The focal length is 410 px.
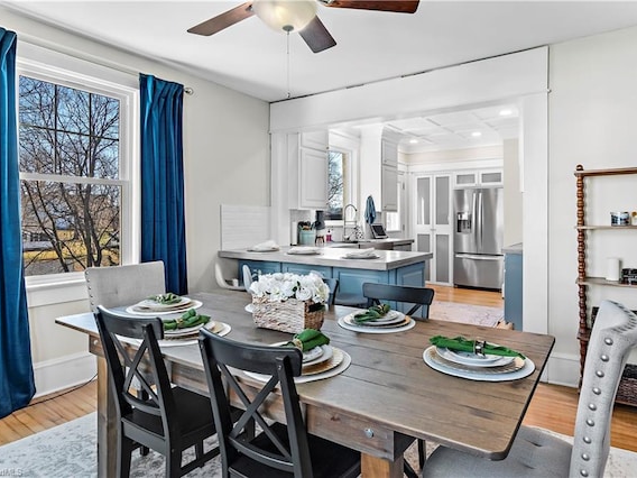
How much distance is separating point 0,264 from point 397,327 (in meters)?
2.48

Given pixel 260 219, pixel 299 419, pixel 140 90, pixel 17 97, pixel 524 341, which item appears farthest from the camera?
pixel 260 219

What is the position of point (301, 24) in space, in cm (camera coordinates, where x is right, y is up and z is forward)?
(-8, 97, 188)

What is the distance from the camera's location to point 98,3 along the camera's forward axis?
2.64m

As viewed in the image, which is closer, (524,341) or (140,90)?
(524,341)

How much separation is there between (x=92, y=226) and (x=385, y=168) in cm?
443

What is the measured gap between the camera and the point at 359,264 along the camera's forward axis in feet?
10.7

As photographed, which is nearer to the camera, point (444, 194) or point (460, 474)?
point (460, 474)

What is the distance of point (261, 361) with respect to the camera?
1.13m

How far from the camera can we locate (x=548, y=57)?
10.1 feet

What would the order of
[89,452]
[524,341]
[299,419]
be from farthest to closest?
1. [89,452]
2. [524,341]
3. [299,419]

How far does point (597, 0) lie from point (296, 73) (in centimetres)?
233

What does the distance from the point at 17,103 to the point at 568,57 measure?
154 inches

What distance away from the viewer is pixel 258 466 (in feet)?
4.43

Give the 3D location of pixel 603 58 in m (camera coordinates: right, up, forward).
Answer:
(2.05, 1.29, 2.90)

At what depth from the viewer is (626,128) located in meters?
2.82

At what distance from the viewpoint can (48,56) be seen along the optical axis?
2.95 m

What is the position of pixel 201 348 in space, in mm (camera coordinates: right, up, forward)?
(-357, -334, 1277)

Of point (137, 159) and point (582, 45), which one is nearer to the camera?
point (582, 45)

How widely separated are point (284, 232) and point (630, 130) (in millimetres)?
3389

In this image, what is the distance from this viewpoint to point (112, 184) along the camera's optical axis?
342 cm

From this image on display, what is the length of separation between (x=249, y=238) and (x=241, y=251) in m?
0.41

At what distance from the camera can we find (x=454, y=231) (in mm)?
7459
